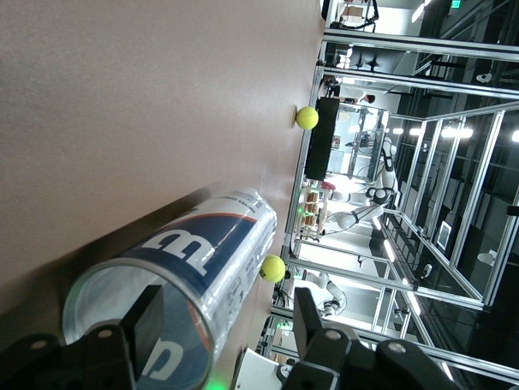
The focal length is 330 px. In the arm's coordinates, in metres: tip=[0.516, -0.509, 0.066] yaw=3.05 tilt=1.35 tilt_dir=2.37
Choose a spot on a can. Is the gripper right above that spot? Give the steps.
Can: pixel (205, 256)
Where the gripper would land: (192, 303)
Offset right in the image ~ 0.019 m
Offset up in the image ~ 0.016 m
Image right, in the arm's axes = (cos(yaw), sin(yaw)) = (cos(3.05), sin(3.05)) = (-0.996, 0.091)
Image up, in the arm's axes = (-sin(yaw), cos(yaw)) = (-0.091, -0.996)
Move = offset right * image right + offset up * image up = 0.019 * (-0.996, 0.091) + 0.016 * (-0.091, -0.996) = (-0.020, -0.014) m
Target = tip + move = (0.516, -0.509) + (-0.020, -0.014) = (0.496, -0.523) m
Length of the move = sqrt((-0.020)**2 + (-0.014)**2) = 0.024 m
Lined up (within 0.02 m)? 0.024 >= 0.02, so no
